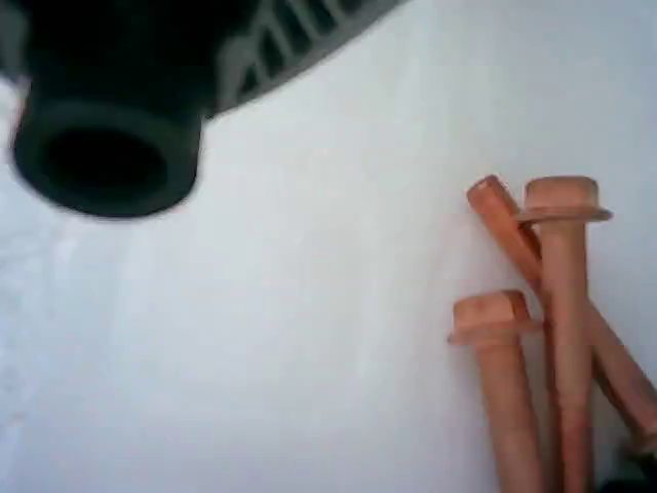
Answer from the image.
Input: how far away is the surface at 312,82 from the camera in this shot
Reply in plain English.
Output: The photo places the surface at 312,82 at a depth of 21.2 cm.
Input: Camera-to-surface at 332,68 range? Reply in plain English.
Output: The surface at 332,68 sits 21.0 cm from the camera.
